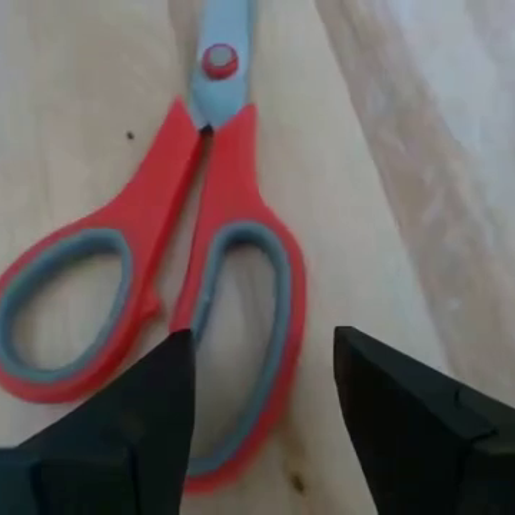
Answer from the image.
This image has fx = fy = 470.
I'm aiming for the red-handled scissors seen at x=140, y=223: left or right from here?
left
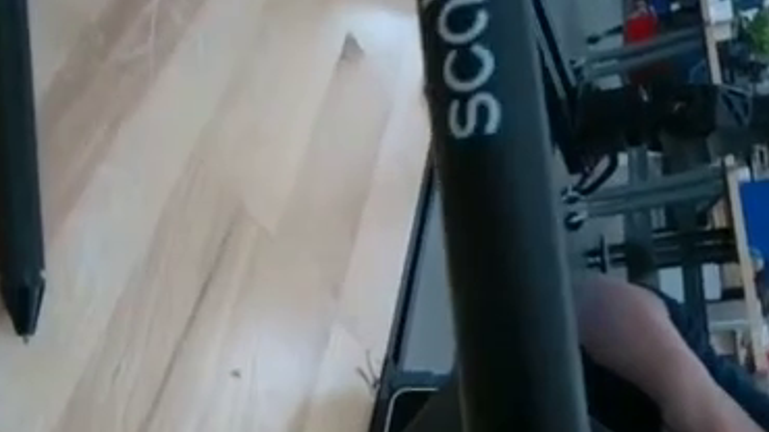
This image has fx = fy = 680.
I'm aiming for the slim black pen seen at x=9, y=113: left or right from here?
left
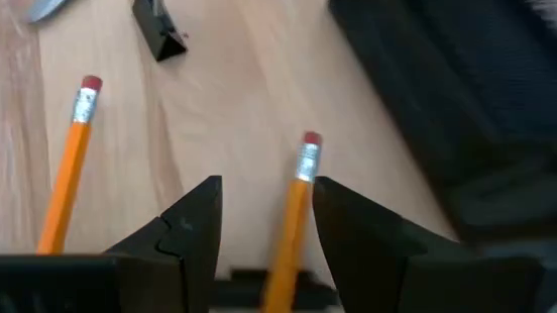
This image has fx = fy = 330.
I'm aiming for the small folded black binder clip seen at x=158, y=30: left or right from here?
left
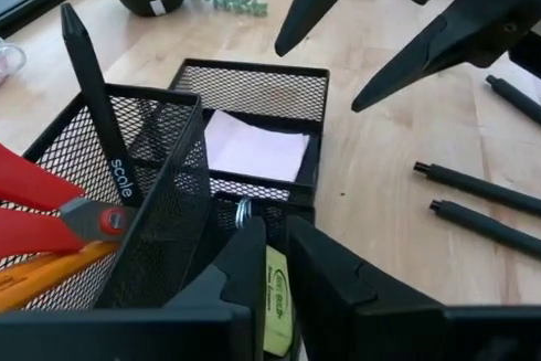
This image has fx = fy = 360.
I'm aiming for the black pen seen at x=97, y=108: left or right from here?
left
